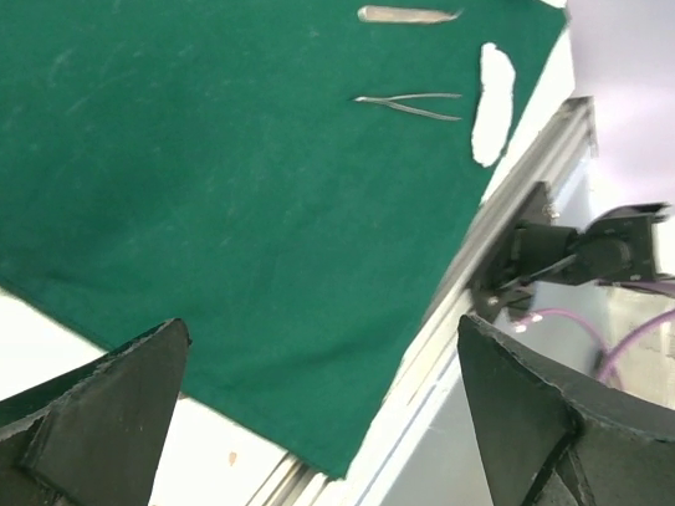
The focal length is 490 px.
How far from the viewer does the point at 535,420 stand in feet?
0.298

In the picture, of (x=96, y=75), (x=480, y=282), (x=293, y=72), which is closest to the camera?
(x=96, y=75)

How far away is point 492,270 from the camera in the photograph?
0.501 meters

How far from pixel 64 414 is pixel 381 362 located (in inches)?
12.41

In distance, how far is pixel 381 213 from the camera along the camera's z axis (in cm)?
36.6

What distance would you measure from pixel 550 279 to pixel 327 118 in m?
0.313

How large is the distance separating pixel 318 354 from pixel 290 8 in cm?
21.9

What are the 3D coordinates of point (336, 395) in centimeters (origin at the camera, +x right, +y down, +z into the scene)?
(-0.1, 10.1, 34.6)

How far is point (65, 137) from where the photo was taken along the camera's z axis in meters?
0.204

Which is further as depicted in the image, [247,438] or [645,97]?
[645,97]

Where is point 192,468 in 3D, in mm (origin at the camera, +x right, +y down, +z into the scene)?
(-81, 120, 274)

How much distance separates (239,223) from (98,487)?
0.189 meters

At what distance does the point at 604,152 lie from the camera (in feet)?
2.349

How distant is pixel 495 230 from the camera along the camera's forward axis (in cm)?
51.0

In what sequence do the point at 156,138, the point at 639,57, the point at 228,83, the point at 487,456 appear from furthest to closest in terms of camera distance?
the point at 639,57 → the point at 228,83 → the point at 156,138 → the point at 487,456

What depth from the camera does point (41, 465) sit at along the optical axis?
78 millimetres

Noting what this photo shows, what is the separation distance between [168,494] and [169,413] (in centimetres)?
16.3

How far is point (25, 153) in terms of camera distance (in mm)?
194

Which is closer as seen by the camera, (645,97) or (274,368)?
(274,368)

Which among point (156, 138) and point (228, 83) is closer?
point (156, 138)

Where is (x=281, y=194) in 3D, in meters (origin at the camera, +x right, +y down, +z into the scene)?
(-0.034, -0.035, 0.294)

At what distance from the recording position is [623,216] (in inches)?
17.17

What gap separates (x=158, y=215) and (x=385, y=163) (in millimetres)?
182
